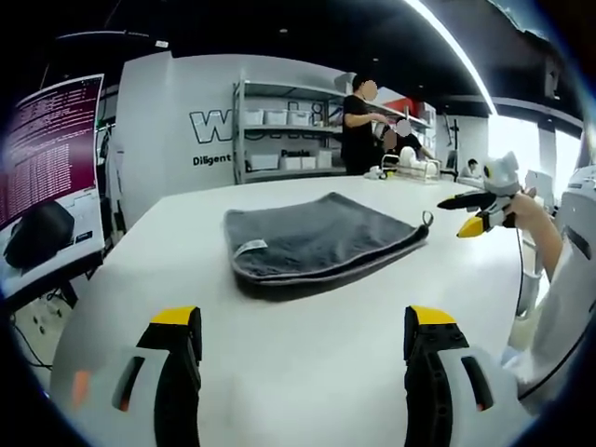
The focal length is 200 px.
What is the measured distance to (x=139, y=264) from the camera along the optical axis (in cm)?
26.9

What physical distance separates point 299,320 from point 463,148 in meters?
6.504

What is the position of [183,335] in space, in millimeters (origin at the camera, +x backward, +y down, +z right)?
(-68, 52, -54)

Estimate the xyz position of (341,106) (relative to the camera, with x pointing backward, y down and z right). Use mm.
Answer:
(-3010, -2063, 709)

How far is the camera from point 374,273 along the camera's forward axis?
26.4 centimetres

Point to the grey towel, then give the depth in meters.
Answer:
(317, 240), 0.340 meters

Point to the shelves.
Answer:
(285,129)

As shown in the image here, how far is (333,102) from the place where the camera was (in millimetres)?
2916

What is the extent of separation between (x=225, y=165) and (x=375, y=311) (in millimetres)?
2731

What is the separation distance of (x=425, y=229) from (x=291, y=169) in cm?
240.0

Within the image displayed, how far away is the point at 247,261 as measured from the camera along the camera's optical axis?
25.3 cm

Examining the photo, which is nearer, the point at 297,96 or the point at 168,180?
the point at 168,180

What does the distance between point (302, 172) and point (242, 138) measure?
948 millimetres

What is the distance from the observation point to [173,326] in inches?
2.82

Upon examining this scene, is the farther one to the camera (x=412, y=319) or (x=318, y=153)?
(x=318, y=153)

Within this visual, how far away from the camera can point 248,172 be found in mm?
2259

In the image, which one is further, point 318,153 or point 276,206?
point 318,153

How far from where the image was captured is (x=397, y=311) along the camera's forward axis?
0.189 metres

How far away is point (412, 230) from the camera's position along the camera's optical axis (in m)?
0.362

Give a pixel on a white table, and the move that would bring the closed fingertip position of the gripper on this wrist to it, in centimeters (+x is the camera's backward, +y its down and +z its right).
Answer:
(307, 373), offset (-0.4, 7.4, 0.8)
